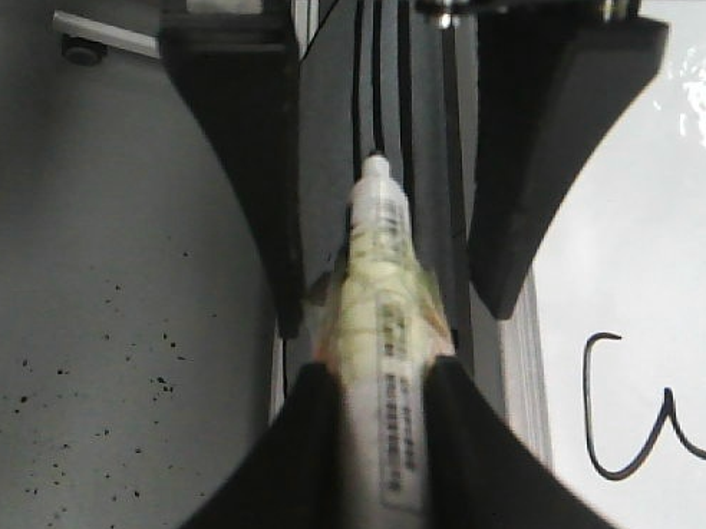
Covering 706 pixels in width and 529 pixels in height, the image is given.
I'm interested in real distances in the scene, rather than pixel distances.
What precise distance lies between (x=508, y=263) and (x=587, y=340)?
0.17 m

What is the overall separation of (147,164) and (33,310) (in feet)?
0.95

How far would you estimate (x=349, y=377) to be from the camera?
4.40 inches

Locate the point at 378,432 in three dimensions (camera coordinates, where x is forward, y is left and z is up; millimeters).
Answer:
(101, -4, -24)

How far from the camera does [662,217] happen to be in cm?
31.0

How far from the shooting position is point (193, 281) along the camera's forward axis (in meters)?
1.13

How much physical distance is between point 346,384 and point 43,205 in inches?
42.60

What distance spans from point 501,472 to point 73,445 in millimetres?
1016

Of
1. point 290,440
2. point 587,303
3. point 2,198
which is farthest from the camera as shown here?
point 2,198

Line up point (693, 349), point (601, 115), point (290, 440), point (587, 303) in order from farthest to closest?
point (587, 303) → point (693, 349) → point (601, 115) → point (290, 440)

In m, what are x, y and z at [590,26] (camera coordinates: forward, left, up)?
(0.120, -0.042, 0.042)

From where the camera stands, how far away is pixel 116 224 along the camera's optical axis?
1117mm

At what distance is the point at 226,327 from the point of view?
3.691 feet

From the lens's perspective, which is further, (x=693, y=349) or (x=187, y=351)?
(x=187, y=351)

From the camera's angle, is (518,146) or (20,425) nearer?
(518,146)

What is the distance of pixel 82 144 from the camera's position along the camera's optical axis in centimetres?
113.7

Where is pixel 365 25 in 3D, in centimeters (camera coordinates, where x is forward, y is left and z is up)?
(61.9, -1.1, 21.4)

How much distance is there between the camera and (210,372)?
109.4 centimetres

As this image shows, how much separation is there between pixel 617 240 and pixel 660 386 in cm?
6.7

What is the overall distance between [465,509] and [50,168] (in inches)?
45.13

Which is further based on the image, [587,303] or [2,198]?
[2,198]

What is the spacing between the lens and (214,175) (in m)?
1.20

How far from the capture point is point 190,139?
1207mm
